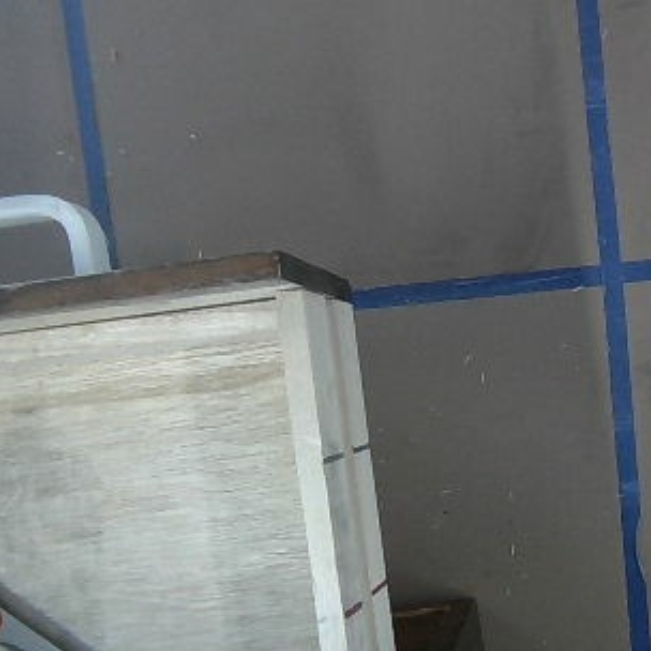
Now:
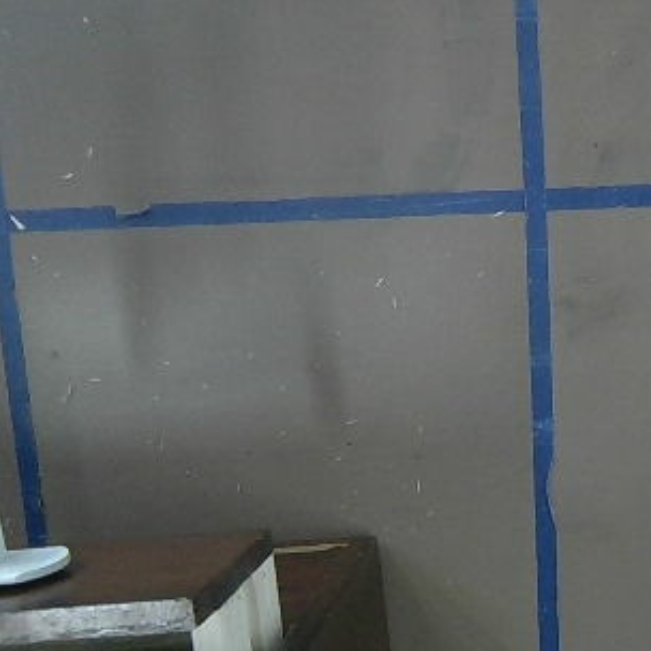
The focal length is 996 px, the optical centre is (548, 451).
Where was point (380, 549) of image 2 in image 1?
[479, 611]
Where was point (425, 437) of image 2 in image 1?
[517, 503]
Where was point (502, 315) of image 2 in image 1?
[585, 384]
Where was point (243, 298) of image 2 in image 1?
hidden
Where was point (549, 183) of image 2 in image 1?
[624, 257]
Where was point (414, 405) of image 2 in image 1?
[506, 473]
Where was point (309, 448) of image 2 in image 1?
[409, 518]
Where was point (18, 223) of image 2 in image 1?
hidden
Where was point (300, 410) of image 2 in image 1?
[399, 482]
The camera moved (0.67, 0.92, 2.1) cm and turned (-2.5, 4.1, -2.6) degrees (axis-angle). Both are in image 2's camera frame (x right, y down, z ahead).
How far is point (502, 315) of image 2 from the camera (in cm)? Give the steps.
Match in image 1: (585, 384)
Lens distortion: small
Corrected for the turn = (585, 384) rotated by (2.5, -4.1, 2.6) degrees = (518, 340)
Parallax in y = 340 - 315 = 25 px
Pixels from centre = 340 - 451 = -111 px
Depth = (focal length * move down - pixels from centre * move ahead) / parallax = (996 * 0.92 - (-111) * 2.1) / 25 = (916.32 - (-233.1)) / 25 = 1149.42 / 25 = 46.0 cm
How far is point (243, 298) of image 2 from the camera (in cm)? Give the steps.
Match in image 1: hidden, so can't triangulate
Depth ≈ 45.4 cm
